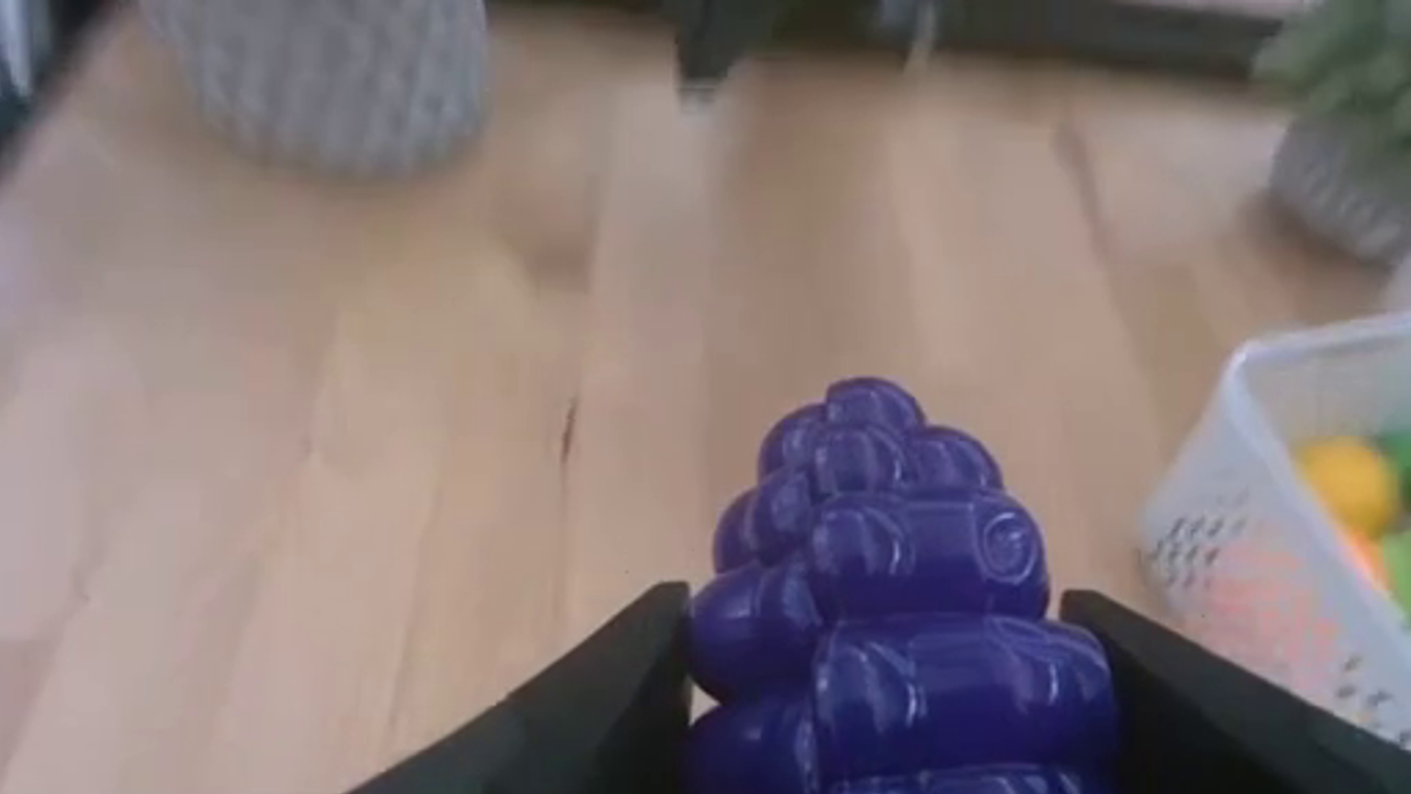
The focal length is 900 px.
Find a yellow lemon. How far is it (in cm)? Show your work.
Location: (1346, 470)
Opposite edges: (1314, 442), (1392, 520)
Apparent span = √((1392 - 1314)² + (520 - 442)²) = 110 px
Actual span ≈ 3.6 cm
Depth = focal length · actual span / apparent span = 900 · 3.6 / 110 = 29.5 cm
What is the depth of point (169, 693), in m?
0.25
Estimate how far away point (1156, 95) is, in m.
0.51
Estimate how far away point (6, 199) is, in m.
0.34
